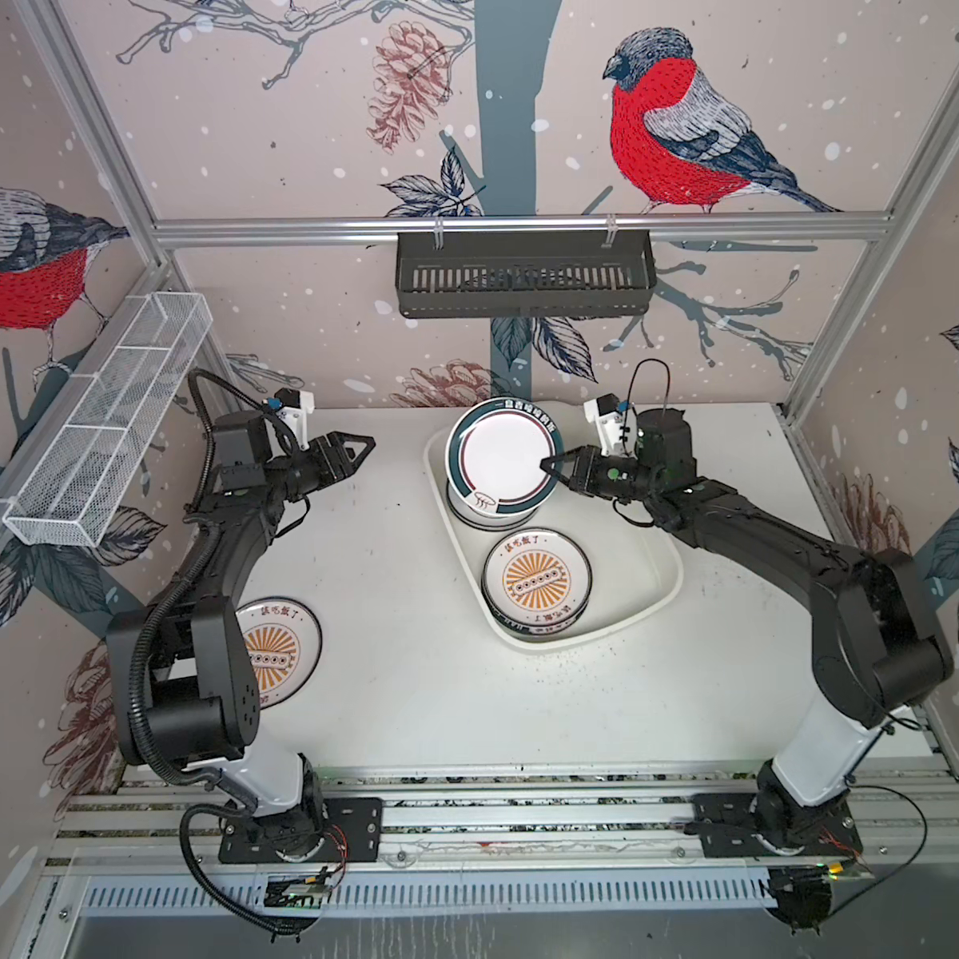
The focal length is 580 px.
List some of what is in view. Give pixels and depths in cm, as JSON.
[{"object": "white wire mesh basket", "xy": [109, 408], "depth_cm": 81.2}]
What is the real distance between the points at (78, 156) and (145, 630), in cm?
74.4
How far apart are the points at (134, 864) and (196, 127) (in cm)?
101.0
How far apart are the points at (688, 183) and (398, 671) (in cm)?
88.9
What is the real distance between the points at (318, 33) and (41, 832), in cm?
111.1
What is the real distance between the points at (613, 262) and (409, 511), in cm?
56.3
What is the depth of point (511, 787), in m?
0.80
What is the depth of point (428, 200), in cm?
94.6
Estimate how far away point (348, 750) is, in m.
0.81
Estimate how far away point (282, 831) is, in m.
0.69
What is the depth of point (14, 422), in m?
0.71
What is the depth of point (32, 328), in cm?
74.0
